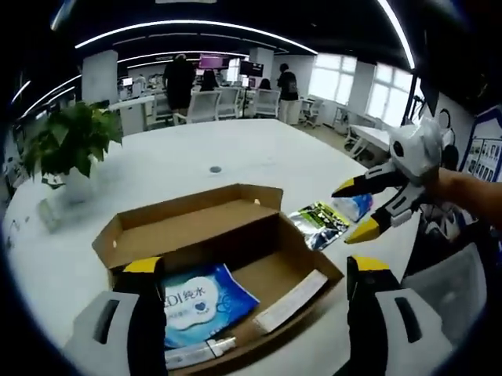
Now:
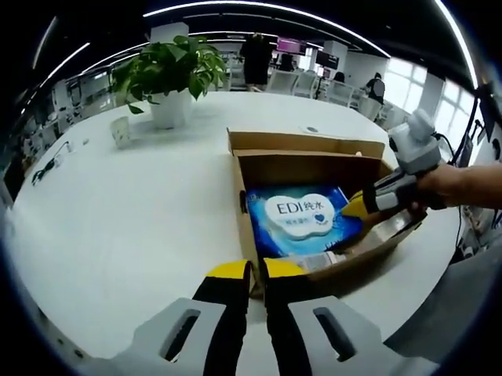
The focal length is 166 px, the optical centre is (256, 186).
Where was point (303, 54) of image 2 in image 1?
[227, 67]
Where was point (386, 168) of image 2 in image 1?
[286, 223]
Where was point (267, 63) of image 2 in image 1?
[190, 83]
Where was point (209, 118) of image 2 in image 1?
[115, 180]
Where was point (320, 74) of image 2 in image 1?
[245, 85]
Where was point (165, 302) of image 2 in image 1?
out of view
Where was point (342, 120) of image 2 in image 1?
[257, 140]
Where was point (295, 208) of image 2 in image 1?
[175, 301]
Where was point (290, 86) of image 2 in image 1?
[213, 104]
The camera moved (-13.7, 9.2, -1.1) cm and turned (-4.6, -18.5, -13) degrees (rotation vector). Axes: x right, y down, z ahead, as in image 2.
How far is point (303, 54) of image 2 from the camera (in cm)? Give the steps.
Same point in image 1: (227, 67)
Lens distortion: too large to triangulate
Depth ≈ 250.0 cm
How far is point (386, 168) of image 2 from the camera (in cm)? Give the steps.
Same point in image 1: (286, 223)
Lens distortion: too large to triangulate
Depth ≈ 24.9 cm
